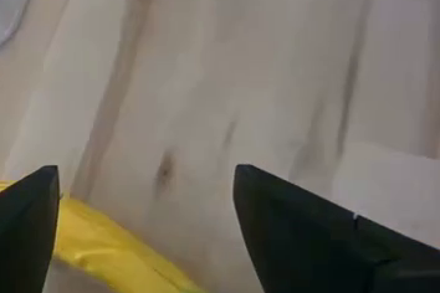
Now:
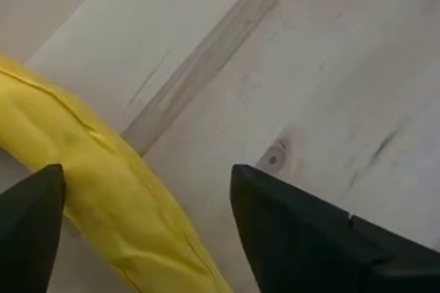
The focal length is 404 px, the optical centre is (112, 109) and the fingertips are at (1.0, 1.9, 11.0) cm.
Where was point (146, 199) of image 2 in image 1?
[82, 223]
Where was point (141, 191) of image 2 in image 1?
[79, 221]
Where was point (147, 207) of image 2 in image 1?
[84, 227]
